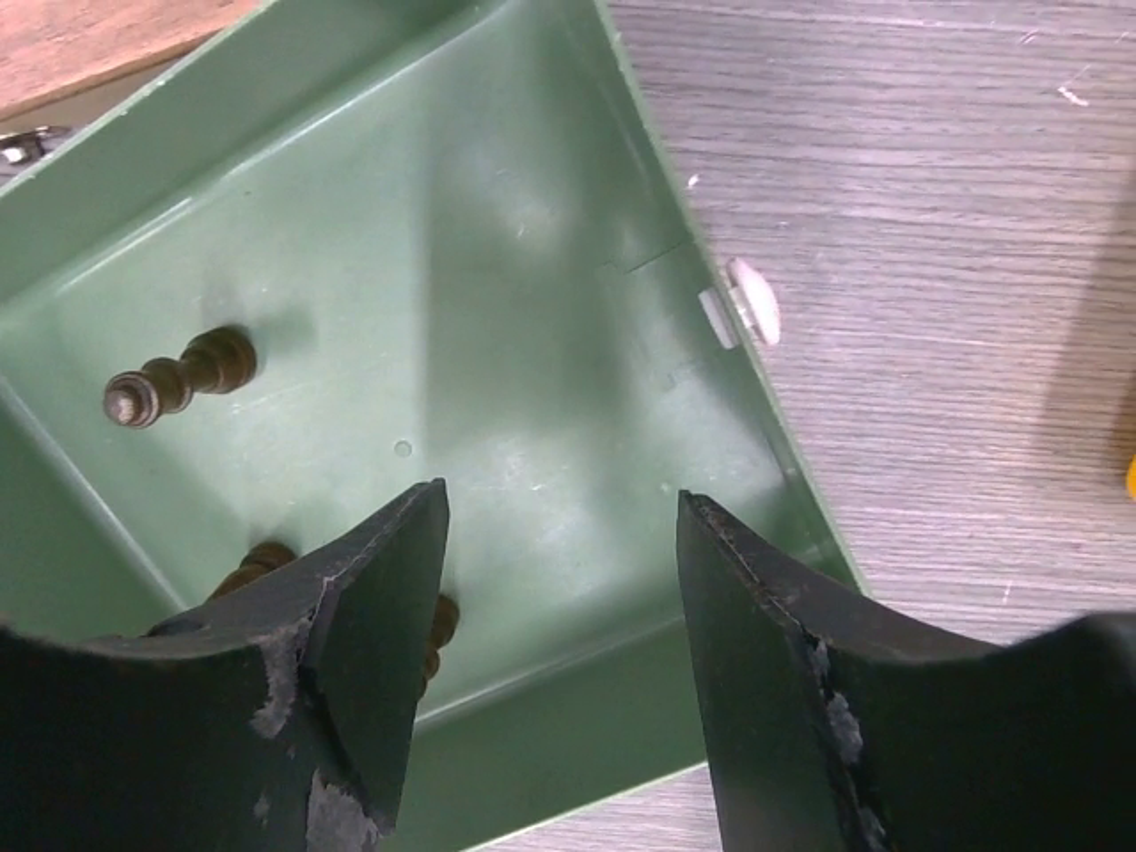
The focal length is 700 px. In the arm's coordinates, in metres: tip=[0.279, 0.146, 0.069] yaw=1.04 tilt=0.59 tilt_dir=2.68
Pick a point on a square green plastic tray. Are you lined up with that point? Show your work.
Square green plastic tray: pixel (416, 190)
Going straight down, the gripper lands at: (570, 435)
Offset right in the picture: about -0.040 m
Offset up in the picture: about 0.067 m
Picture right, in the arm's axes = (cos(yaw), sin(yaw)) = (cos(1.04), sin(1.04)) = (0.506, 0.862)
Picture up, in the arm's axes = (-sin(yaw), cos(yaw)) = (-0.862, 0.506)
Move = offset right * picture right + offset up * picture up = -0.040 * (0.506, 0.862) + 0.067 * (-0.862, 0.506) = (-0.078, -0.001) m
Goal = tip + move = (0.279, 0.146) + (-0.078, -0.001) = (0.201, 0.145) m
Distance to move = sqrt((-0.078)^2 + (-0.001)^2) = 0.078 m
Lined up (within 0.02 m)? 0.078 >= 0.02, so no
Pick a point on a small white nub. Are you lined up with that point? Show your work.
Small white nub: pixel (751, 293)
Going straight down, the gripper lands at: (570, 435)
Offset right in the picture: about 0.049 m
Offset up in the picture: about 0.041 m
Picture right, in the arm's axes = (cos(yaw), sin(yaw)) = (cos(1.04), sin(1.04)) = (0.506, 0.862)
Picture up, in the arm's axes = (-sin(yaw), cos(yaw)) = (-0.862, 0.506)
Move = offset right * picture right + offset up * picture up = 0.049 * (0.506, 0.862) + 0.041 * (-0.862, 0.506) = (-0.011, 0.063) m
Goal = tip + move = (0.279, 0.146) + (-0.011, 0.063) = (0.268, 0.209) m
Distance to move = sqrt((-0.011)^2 + 0.063^2) = 0.064 m
Lined up (within 0.02 m)? 0.064 >= 0.02, so no
